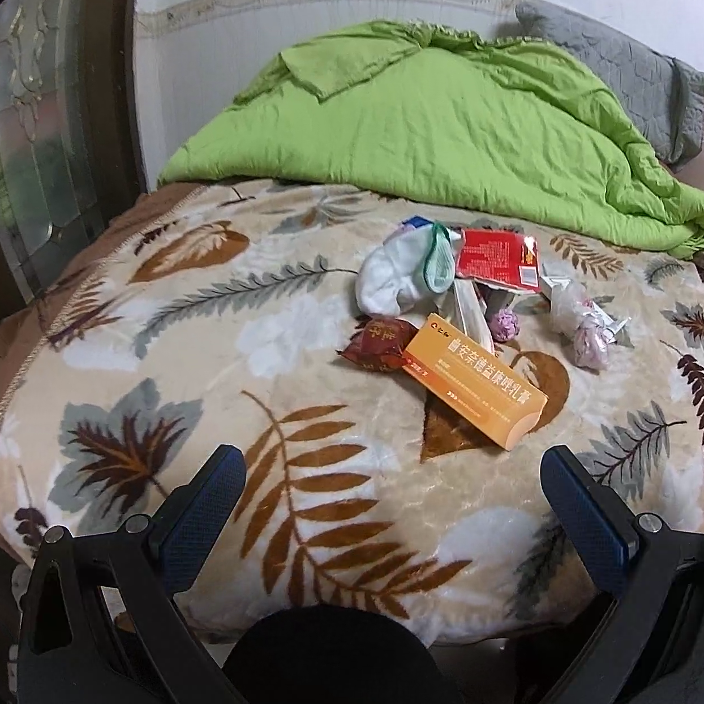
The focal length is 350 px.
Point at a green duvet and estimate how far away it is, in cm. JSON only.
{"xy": [416, 111], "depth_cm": 54.3}
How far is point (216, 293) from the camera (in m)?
0.33
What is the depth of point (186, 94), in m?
0.71
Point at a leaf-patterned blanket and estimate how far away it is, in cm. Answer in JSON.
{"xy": [205, 334], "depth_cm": 27.8}
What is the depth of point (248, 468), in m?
0.20
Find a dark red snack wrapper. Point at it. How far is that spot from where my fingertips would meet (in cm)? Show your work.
Where the fingertips would meet: pixel (394, 438), depth ≈ 13.1 cm
Dark red snack wrapper: pixel (378, 344), depth ≈ 25.0 cm
Ahead = object depth - fingertip depth = 25.0 - 13.1 = 11.9 cm
Right of the fingertips ≈ -1.1 cm
Down from the fingertips ≈ -3.7 cm
Straight-line distance = √(ahead² + right² + down²) = √(11.9² + (-1.1)² + (-3.7)²) = 12.5 cm
